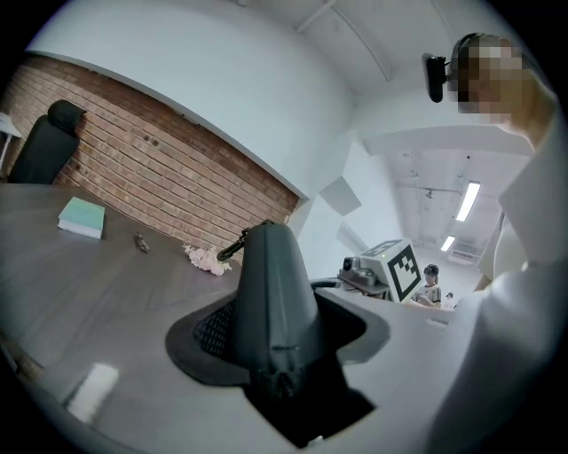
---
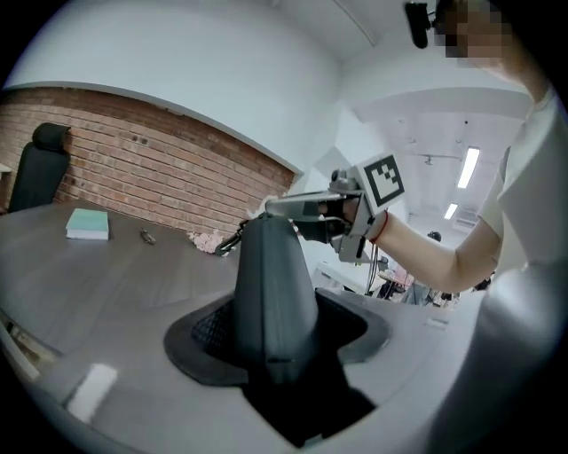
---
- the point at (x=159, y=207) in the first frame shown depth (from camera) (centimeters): 60.5
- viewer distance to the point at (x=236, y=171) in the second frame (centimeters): 84.2
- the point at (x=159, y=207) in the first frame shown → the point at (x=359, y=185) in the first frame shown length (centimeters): 143.9
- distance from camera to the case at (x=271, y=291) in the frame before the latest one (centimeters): 8.8
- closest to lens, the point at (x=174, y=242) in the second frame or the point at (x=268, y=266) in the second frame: point at (x=268, y=266) in the second frame
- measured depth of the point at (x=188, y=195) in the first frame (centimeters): 69.0
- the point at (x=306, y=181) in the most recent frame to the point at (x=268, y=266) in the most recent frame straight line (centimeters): 95.7
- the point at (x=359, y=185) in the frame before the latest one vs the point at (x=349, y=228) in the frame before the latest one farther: point at (x=349, y=228) in the frame before the latest one
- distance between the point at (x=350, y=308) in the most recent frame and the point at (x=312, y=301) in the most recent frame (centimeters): 3.0
